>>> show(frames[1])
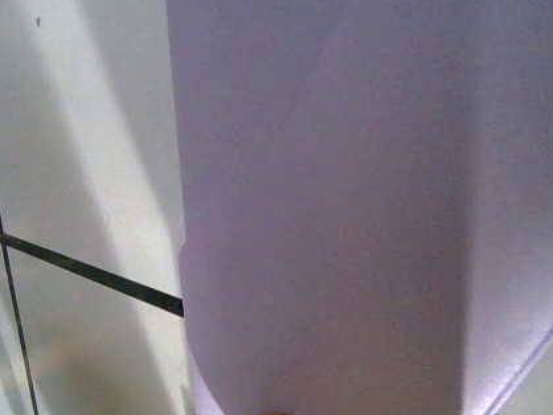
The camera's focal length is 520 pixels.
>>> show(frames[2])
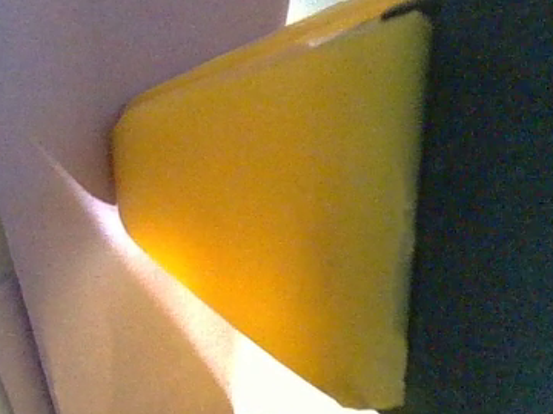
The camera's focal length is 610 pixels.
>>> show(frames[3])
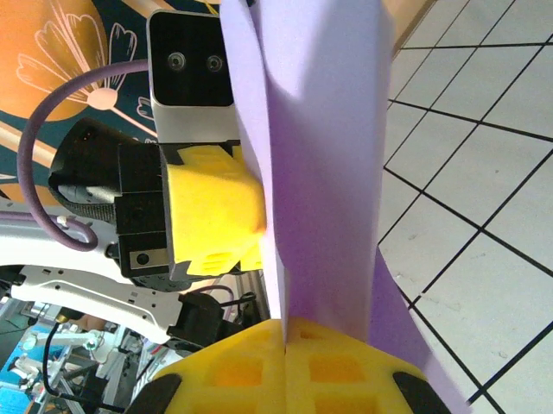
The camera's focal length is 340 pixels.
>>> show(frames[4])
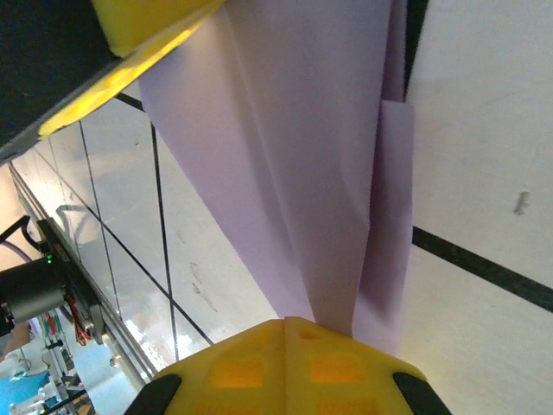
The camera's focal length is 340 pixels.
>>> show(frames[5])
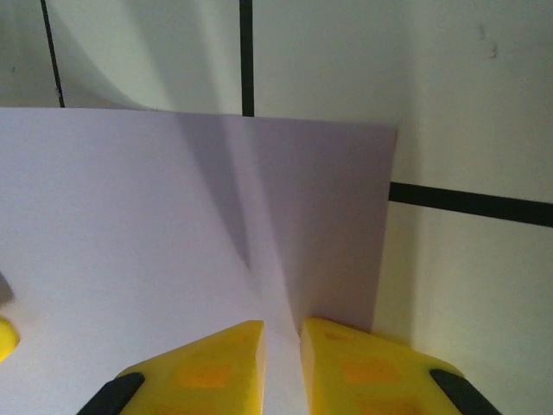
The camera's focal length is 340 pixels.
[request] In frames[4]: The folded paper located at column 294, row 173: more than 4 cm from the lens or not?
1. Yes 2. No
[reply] 1
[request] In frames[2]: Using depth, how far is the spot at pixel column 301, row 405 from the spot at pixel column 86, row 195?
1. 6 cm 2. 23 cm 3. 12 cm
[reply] 1
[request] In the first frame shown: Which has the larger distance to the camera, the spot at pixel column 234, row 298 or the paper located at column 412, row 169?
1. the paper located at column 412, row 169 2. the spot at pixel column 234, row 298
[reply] 2
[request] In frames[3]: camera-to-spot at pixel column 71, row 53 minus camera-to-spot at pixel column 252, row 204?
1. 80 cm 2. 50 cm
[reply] 2
